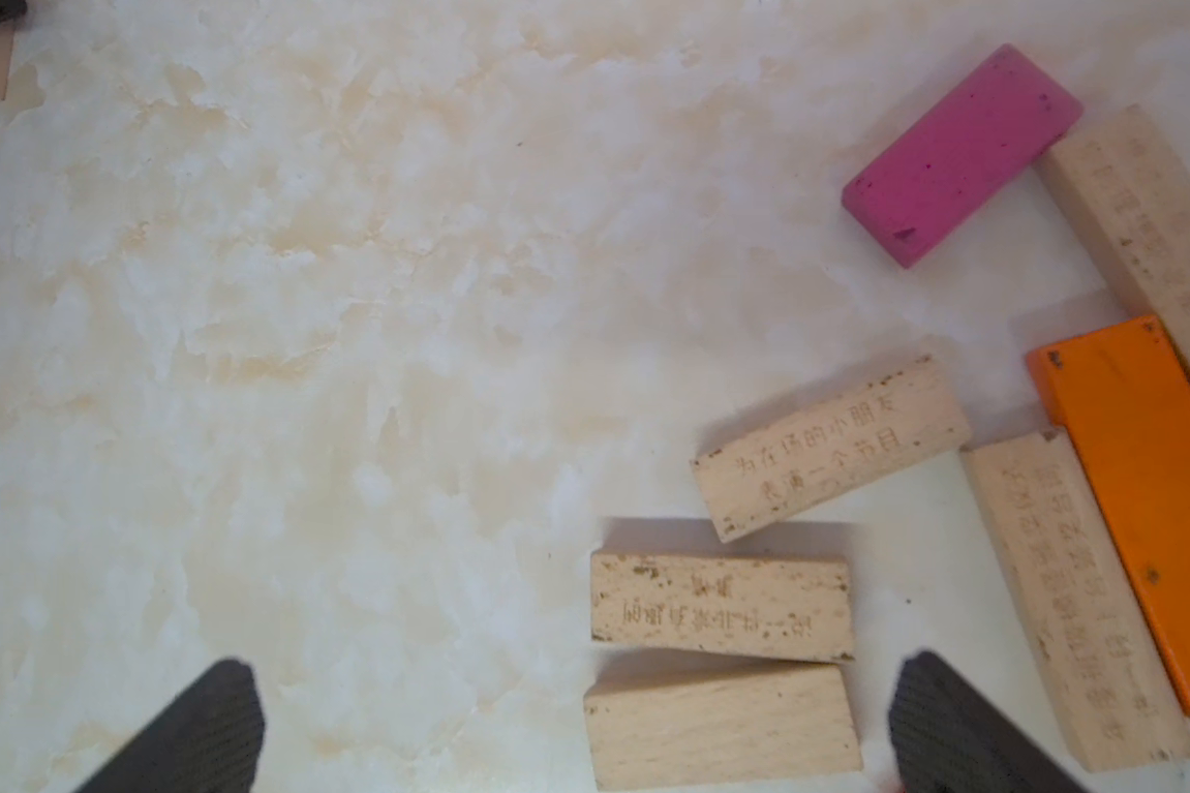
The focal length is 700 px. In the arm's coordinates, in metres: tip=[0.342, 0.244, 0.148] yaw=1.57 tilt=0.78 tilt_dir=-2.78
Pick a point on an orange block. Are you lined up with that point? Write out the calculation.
Orange block: pixel (1179, 519)
Going straight down, the gripper lands at: (701, 590)
Offset right in the image ≈ 0.119 m
Offset up in the image ≈ 0.021 m
Image right, in the arm's axes = (cos(yaw), sin(yaw)) = (cos(1.57), sin(1.57)) = (0.001, 1.000)
Image up, in the arm's axes = (-sin(yaw), cos(yaw)) = (-1.000, 0.001)
Move = offset right × image right + offset up × image up = 0.119 × (0.001, 1.000) + 0.021 × (-1.000, 0.001) = (-0.021, 0.119) m
New position = tip + move = (0.342, 0.244) + (-0.021, 0.119) = (0.321, 0.363) m
Distance to move = √((-0.021)² + 0.119²) = 0.121 m
Lined up (within 0.02 m)? 0.121 ≥ 0.02, so no
